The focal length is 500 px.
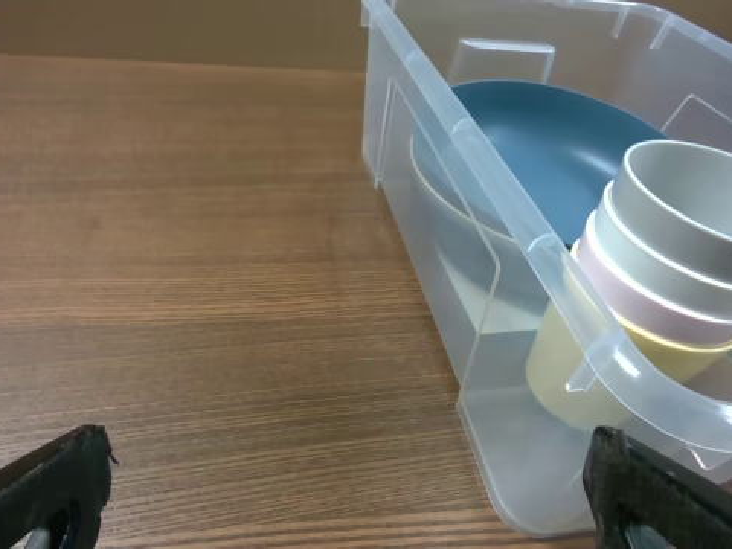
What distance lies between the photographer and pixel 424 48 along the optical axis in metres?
0.416

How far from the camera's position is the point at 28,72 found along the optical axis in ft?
1.589

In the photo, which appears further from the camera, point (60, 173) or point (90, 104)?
point (90, 104)

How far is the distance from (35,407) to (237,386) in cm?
9.8

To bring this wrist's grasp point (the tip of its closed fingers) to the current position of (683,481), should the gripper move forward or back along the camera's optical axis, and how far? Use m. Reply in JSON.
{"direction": "back", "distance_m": 0.023}

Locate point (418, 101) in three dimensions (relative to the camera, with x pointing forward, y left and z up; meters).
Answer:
(0.279, -0.029, 0.097)

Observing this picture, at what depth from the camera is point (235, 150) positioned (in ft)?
1.410

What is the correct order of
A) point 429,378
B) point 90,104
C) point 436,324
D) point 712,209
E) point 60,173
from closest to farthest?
point 712,209
point 429,378
point 436,324
point 60,173
point 90,104

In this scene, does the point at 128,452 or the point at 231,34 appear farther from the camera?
the point at 231,34

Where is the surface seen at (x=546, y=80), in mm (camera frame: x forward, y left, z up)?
(444, -160, 173)

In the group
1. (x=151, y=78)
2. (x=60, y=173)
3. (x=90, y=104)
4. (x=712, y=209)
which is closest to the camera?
(x=712, y=209)

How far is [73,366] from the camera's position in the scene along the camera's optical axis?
25.7cm

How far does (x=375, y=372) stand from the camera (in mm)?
282

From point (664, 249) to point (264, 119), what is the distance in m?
0.385

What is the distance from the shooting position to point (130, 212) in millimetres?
353

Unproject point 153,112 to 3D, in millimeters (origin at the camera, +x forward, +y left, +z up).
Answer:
(459, 201, 153)

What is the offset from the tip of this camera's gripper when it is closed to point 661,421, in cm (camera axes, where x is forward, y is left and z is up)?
(3.3, -8.0, -0.4)

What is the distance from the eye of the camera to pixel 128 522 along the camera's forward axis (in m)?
0.208

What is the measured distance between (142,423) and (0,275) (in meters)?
0.146

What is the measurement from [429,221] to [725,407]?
0.627ft

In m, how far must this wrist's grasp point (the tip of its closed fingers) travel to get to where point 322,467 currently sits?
0.155

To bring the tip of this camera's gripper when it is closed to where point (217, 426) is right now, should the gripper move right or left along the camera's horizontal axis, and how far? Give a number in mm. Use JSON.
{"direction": "left", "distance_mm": 70}

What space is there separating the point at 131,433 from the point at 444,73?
0.368m

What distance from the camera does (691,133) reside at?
0.403 m

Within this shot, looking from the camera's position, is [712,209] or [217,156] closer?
[712,209]

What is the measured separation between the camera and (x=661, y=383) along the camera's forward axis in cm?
13.1

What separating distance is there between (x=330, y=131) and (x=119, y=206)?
0.679 feet
